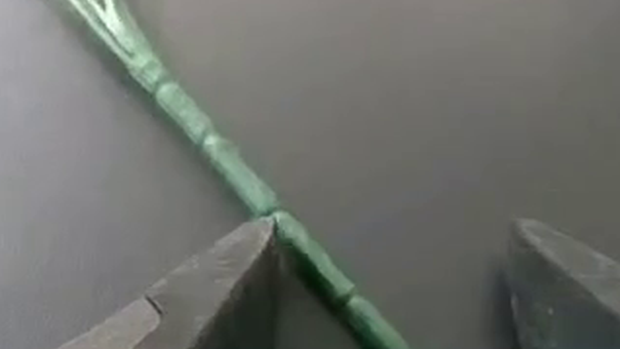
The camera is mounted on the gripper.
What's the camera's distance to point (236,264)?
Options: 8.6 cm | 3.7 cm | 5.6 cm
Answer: 8.6 cm
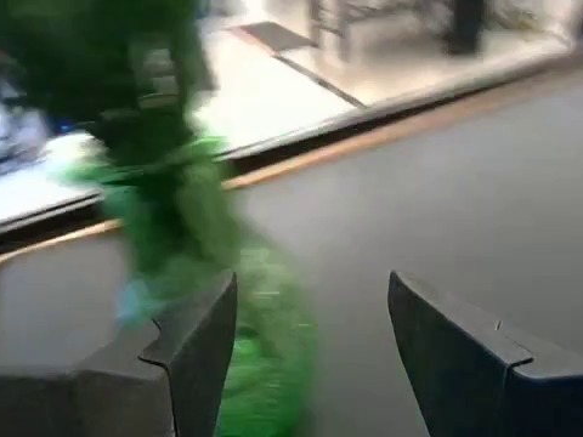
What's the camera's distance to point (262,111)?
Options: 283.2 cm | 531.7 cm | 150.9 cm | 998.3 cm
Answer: 283.2 cm
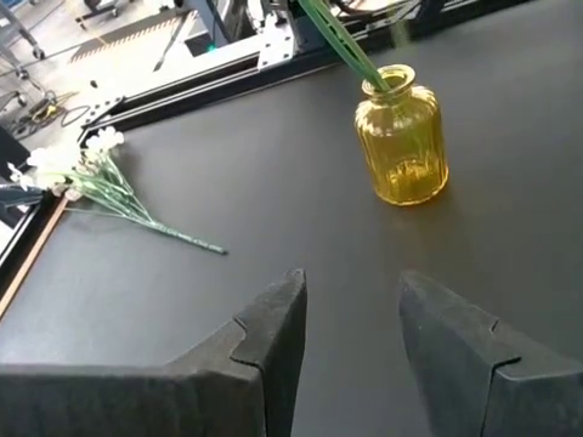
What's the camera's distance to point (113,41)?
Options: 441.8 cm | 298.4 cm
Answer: 441.8 cm
